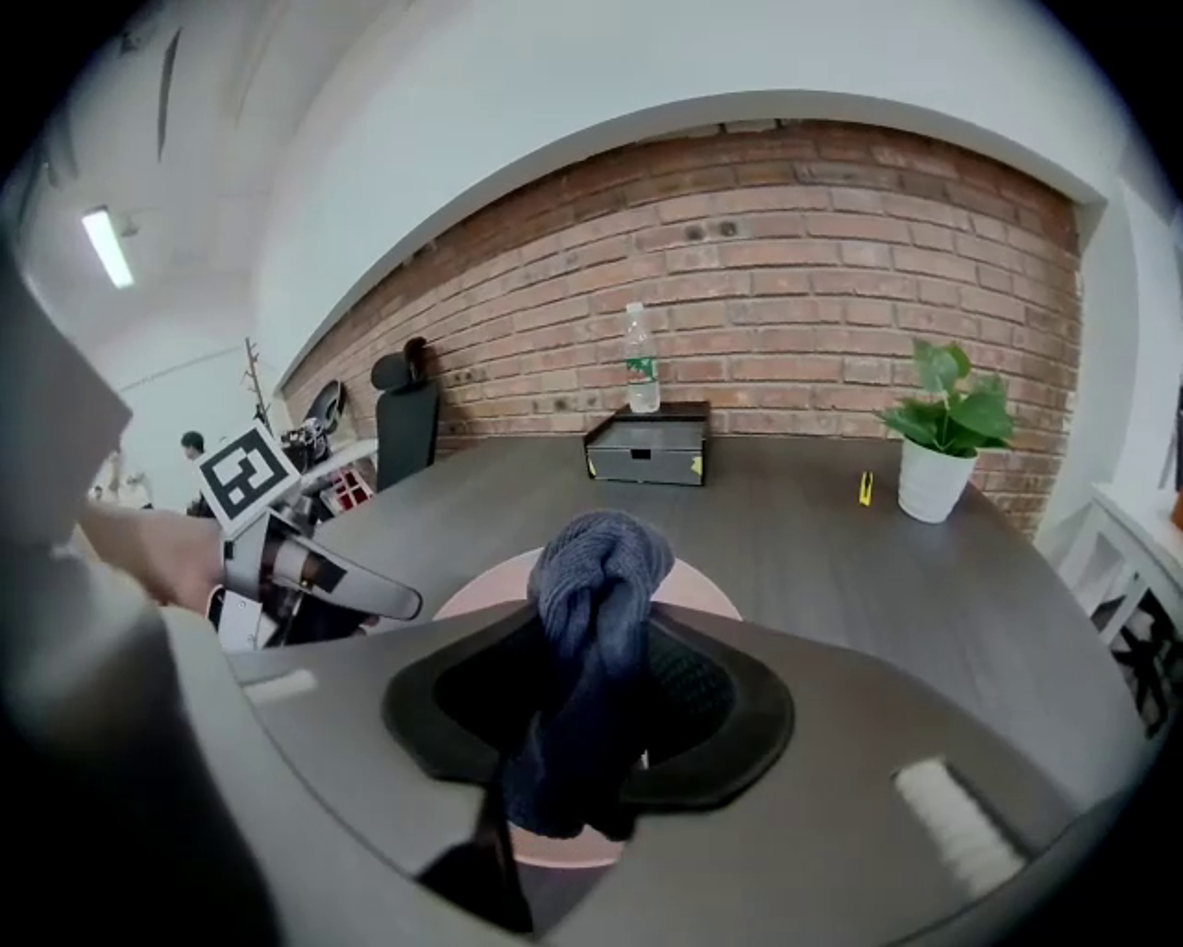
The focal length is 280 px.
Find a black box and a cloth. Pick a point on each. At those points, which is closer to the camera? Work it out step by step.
Black box: at (662, 444), depth: about 42.9 cm
Cloth: at (597, 578), depth: about 8.6 cm
Compare the depths: 8.6 < 42.9
Answer: cloth
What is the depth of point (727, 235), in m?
0.436
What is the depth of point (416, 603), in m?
0.177
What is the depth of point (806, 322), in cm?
43.9
